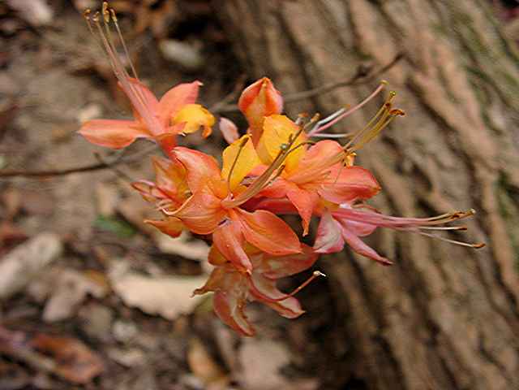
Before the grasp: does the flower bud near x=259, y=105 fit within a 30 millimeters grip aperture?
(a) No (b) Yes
(b)
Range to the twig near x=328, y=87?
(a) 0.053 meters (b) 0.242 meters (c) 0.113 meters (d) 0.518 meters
(d)
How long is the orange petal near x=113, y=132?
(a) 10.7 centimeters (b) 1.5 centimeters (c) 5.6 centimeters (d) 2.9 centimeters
(d)
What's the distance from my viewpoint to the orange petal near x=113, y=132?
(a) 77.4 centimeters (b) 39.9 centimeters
(b)
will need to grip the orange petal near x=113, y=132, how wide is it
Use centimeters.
1.1 centimeters.
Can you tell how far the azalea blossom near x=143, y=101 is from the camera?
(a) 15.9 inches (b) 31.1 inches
(a)
